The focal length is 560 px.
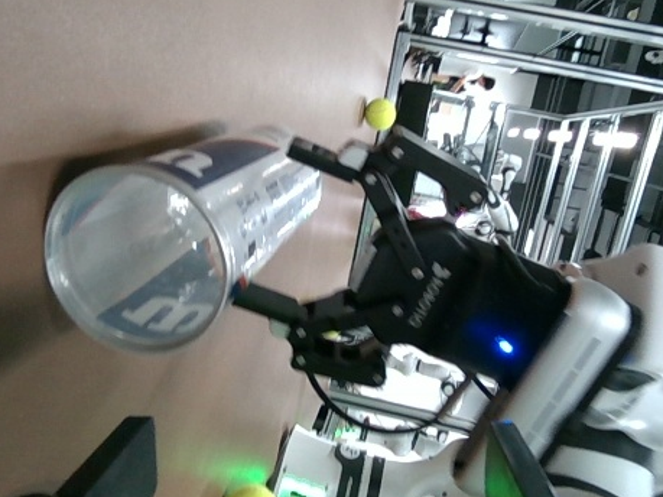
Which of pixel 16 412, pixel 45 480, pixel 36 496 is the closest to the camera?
pixel 36 496

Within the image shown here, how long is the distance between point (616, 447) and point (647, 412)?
0.104 ft

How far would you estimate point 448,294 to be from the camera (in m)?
0.292

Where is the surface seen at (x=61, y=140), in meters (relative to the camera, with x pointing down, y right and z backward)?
(-0.042, -0.104, -0.219)

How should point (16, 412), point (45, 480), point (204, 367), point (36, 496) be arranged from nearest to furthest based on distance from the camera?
point (36, 496), point (16, 412), point (45, 480), point (204, 367)

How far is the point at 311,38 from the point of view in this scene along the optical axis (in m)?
0.582

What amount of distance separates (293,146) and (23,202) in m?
0.127

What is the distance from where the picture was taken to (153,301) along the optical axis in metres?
0.240

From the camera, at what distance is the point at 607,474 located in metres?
0.305

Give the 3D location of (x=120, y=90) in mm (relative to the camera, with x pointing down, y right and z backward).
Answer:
(-71, -94, -253)

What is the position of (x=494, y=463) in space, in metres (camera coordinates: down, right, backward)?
(0.054, 0.041, -0.139)

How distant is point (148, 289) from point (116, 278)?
0.014 metres

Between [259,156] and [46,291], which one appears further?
[259,156]

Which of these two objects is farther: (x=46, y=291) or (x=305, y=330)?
(x=305, y=330)

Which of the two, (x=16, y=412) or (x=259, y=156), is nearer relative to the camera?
(x=16, y=412)

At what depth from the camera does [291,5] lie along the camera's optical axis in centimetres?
48.5

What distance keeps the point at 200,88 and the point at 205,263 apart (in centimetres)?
14.8

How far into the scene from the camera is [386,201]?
0.279m

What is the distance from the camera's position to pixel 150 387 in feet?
1.172

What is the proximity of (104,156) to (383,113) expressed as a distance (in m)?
1.002

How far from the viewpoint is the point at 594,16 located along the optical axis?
1.386 metres

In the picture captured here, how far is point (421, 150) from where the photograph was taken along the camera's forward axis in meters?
0.278

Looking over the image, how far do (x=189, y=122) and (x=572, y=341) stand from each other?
245 millimetres
